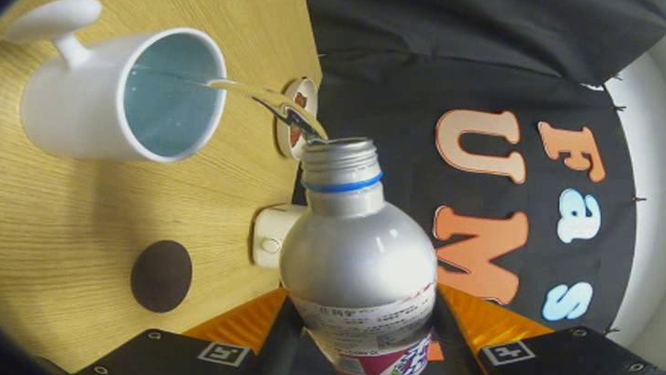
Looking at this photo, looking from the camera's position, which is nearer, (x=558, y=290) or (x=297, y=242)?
(x=297, y=242)

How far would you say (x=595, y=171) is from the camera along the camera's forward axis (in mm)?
814

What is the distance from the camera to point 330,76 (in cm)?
96.7

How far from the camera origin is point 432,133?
3.019 feet

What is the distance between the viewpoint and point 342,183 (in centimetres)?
10.1

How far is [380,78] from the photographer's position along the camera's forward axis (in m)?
0.950

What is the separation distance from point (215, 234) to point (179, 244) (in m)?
0.083

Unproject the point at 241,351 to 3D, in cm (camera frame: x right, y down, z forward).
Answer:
(-3.0, 5.9, 7.9)

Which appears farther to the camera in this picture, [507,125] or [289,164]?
[507,125]

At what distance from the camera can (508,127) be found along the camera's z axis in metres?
0.892

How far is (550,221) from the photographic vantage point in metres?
0.808

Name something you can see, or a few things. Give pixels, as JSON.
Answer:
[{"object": "cup", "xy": [126, 96]}]

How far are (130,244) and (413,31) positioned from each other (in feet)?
3.172

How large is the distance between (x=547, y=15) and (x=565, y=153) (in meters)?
0.571

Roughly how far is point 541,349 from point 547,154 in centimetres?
106.5

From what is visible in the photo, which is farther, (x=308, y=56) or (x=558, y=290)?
(x=558, y=290)

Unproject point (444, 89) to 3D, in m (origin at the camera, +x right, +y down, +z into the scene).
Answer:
(0.373, -0.384, 0.925)

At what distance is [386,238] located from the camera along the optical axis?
103mm
